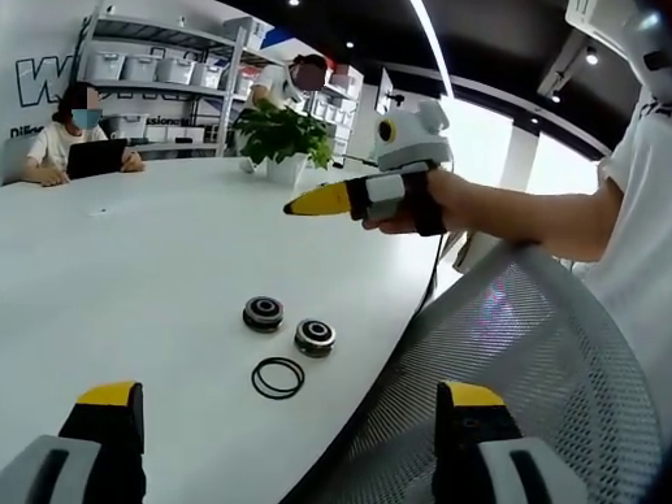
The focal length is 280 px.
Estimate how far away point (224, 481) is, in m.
0.14
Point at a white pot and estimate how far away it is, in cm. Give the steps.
Position in the image: (284, 173)
Edge pixels: (267, 170), (302, 170)
Size in the image = 302 - 267 = 35 px
Actual size ≈ 12.8 cm
Depth = focal length * actual size / size in the image = 280 * 12.8 / 35 = 102.4 cm
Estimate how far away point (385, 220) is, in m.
0.27
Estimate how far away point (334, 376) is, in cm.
24.7
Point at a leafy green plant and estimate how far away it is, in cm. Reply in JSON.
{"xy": [277, 133], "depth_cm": 85.7}
